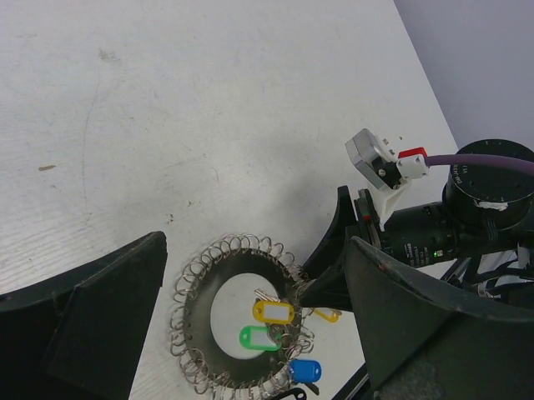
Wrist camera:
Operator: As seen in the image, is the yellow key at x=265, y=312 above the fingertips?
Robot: no
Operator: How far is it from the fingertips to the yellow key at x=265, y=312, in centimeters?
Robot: 22.7 centimeters
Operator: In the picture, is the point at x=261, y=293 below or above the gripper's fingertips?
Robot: below
